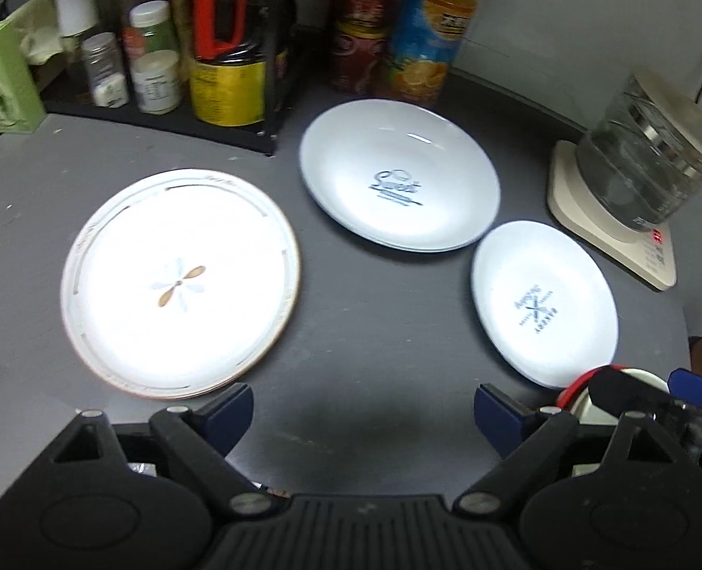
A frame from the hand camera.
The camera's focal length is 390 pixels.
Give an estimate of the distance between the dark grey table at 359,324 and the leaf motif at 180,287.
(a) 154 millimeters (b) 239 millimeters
a
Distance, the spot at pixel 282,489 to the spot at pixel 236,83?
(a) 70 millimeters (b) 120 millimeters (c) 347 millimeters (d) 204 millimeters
c
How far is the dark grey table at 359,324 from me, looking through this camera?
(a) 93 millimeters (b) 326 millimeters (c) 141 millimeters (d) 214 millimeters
b
